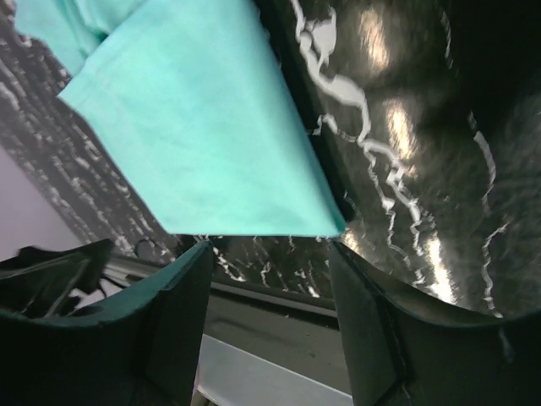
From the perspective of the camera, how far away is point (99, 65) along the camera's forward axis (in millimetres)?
243

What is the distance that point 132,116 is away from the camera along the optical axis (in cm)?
26.6

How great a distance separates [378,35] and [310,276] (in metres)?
0.20

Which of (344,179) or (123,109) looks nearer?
(344,179)

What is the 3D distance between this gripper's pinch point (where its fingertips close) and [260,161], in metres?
0.08

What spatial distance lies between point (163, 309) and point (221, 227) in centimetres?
21.5

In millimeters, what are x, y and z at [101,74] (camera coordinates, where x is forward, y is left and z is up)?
(249, 131, 101)

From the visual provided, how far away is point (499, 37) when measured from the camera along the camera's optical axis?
0.12 metres

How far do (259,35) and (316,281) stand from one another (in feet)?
0.65

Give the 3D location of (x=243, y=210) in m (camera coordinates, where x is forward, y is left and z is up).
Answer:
(0.262, 0.024, -0.003)

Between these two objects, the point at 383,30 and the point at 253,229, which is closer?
the point at 383,30

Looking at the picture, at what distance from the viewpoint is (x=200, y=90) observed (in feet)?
0.69

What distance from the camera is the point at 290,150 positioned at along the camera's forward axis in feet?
0.65

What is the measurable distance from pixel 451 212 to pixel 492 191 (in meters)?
0.02

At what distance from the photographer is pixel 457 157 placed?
0.16 metres

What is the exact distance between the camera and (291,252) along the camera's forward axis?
28.3cm

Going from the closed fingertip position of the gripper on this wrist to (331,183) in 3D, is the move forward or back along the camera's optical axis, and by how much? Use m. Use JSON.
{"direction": "forward", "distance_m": 0.062}

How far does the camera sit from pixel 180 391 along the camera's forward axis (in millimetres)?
100

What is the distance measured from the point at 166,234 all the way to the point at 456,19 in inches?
14.66

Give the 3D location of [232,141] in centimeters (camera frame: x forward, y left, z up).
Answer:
(22.2, 2.8, 4.4)

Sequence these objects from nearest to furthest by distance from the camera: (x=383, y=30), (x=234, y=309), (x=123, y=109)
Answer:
(x=383, y=30) < (x=123, y=109) < (x=234, y=309)

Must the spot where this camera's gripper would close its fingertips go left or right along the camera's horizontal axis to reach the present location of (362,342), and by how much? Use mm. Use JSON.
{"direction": "right", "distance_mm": 28}

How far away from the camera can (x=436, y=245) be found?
0.19 metres

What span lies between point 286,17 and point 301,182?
90 mm

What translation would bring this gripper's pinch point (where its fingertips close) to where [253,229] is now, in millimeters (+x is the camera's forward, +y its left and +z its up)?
(121, 15, 1)

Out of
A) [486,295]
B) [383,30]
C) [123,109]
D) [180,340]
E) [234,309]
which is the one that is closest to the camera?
[180,340]
